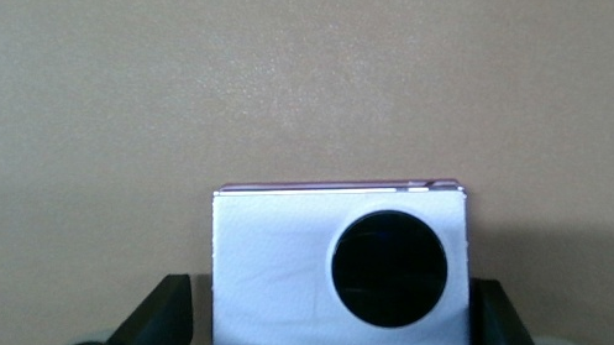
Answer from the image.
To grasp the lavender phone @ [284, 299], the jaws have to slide left.
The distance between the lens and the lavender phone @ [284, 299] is fourteen centimetres.
